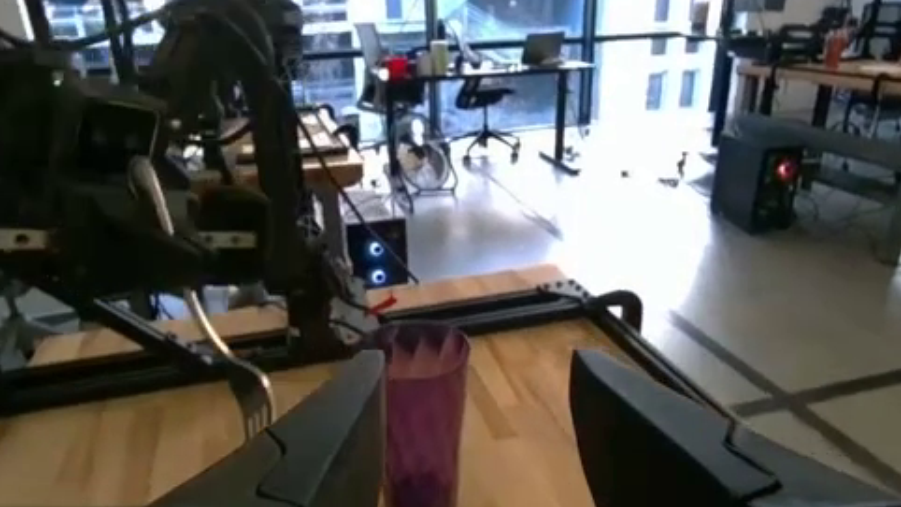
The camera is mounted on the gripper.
Prompt: Robot, how far forward along the tool axis is the purple cup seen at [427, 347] from your fingertips?
[A] 350 millimetres
[B] 670 millimetres
Response: [A]

Prompt: left shift needed to align gripper with the purple cup?
[A] Yes
[B] No
Response: [A]

